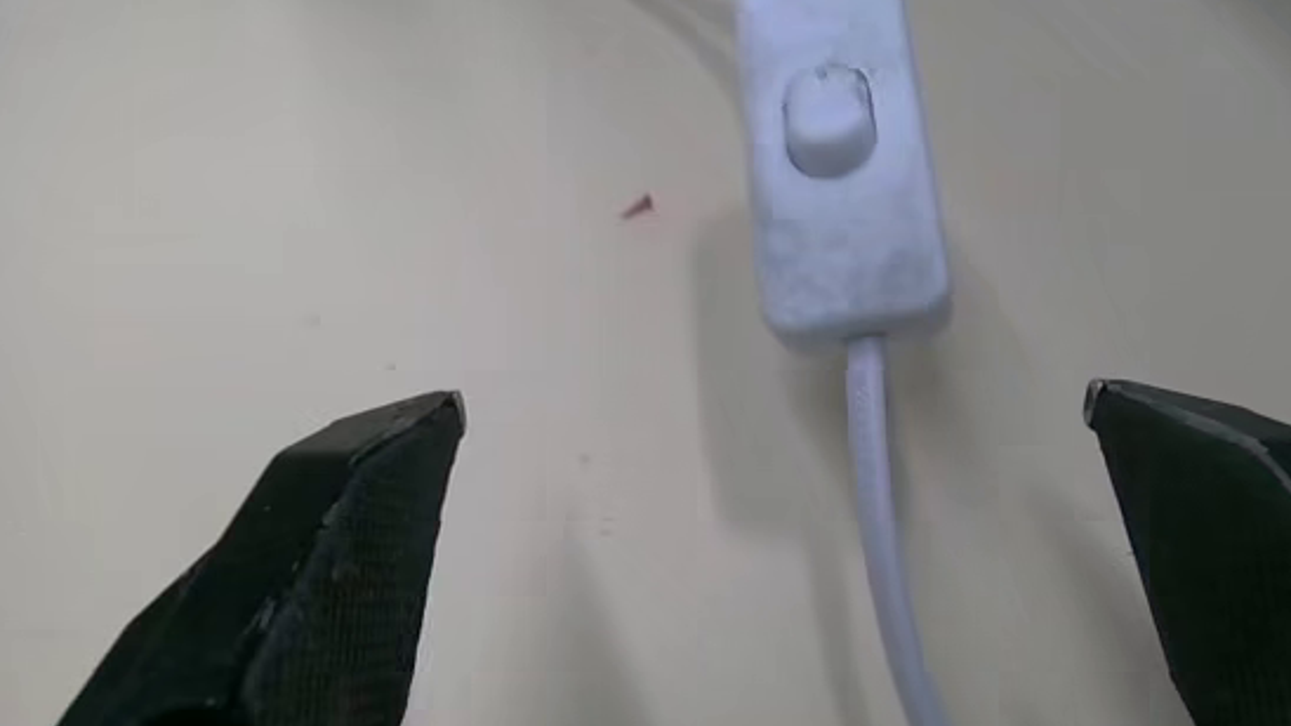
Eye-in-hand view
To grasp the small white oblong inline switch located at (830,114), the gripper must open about 1.2 cm.
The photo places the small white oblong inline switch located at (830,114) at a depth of 12.8 cm.
